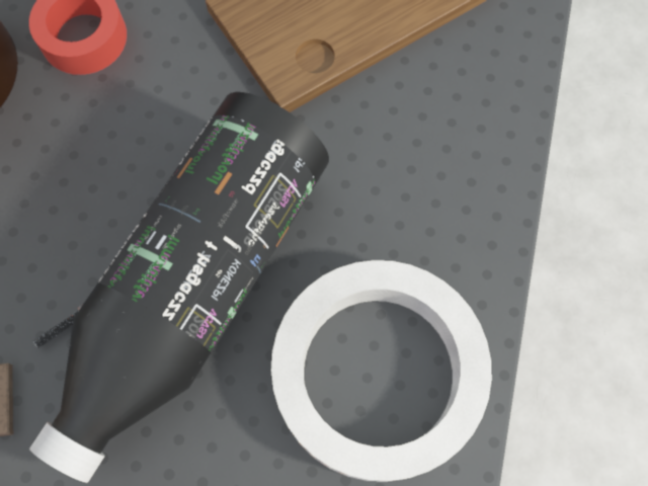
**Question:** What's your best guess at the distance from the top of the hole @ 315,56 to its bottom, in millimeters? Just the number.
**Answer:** 5

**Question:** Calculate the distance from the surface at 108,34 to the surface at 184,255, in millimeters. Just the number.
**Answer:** 162

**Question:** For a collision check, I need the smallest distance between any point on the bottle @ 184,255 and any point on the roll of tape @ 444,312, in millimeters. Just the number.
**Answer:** 21

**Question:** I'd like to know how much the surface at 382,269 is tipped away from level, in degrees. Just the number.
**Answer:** 0

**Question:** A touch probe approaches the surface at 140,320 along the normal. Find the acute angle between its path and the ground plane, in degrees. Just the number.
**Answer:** 81

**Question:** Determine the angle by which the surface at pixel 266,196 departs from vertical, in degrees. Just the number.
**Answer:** 49

